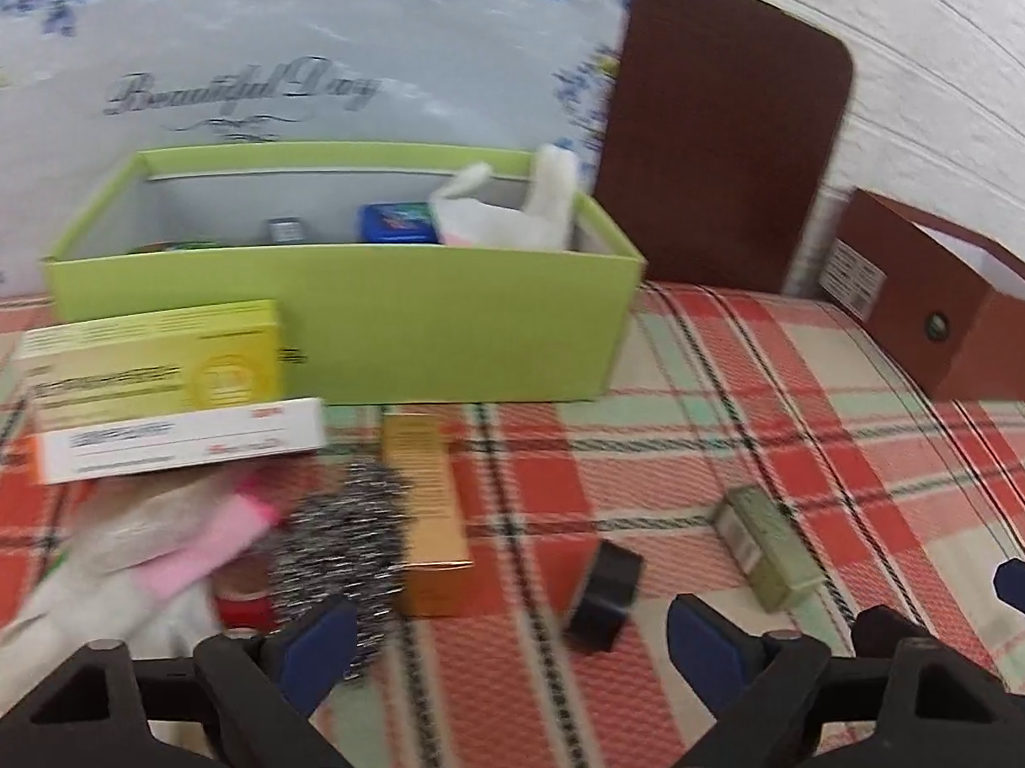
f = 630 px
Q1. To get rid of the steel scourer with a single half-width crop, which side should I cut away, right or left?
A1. Left

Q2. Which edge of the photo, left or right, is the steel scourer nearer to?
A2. Left

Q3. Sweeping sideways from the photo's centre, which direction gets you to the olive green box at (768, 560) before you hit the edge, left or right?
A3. Right

